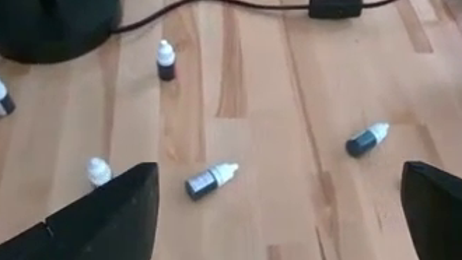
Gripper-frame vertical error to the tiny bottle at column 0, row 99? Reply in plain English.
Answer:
The gripper's vertical error to the tiny bottle at column 0, row 99, expressed in its own frame, is 8.2 centimeters down.
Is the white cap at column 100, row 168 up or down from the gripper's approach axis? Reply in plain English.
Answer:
In the gripper's own frame, pointing straight at the white cap at column 100, row 168 requires the gripper to move down.
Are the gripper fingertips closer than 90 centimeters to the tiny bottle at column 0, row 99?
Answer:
Yes.
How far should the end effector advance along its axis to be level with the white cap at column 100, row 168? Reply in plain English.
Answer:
Along the tool axis, the white cap at column 100, row 168 sits beyond the tool tip by 22.6 centimeters.
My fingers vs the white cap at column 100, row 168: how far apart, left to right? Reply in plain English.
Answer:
Seen from the wrist camera, the white cap at column 100, row 168 is offset from the fingertips by 12.9 centimeters left.
